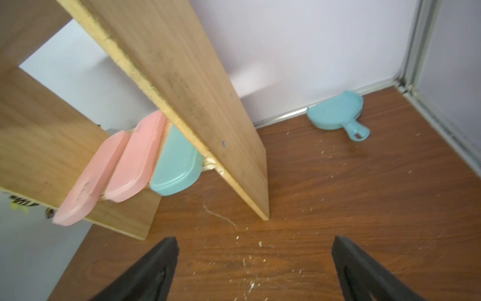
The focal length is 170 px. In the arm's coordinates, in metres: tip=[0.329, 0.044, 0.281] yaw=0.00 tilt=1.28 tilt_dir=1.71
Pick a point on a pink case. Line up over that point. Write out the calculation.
Pink case: at (79, 203)
Where the gripper would land: (323, 300)
Offset right in the picture ≈ -0.354 m
Offset up in the picture ≈ 0.119 m
Picture right, in the arm's axes = (cos(yaw), sin(yaw)) = (cos(0.00), sin(0.00)) = (1.000, 0.000)
Picture up, in the arm's axes = (-sin(yaw), cos(yaw)) = (0.000, 1.000)
Move = offset right × picture right + offset up × picture up = -0.354 × (1.000, 0.000) + 0.119 × (0.000, 1.000) = (-0.354, 0.119) m
New position = tip + move = (0.329, 0.044) + (-0.354, 0.119) = (-0.025, 0.163) m
Length of the move = √((-0.354)² + 0.119²) = 0.373 m
Lined up before moving (within 0.02 m)? 0.373 ≥ 0.02, so no
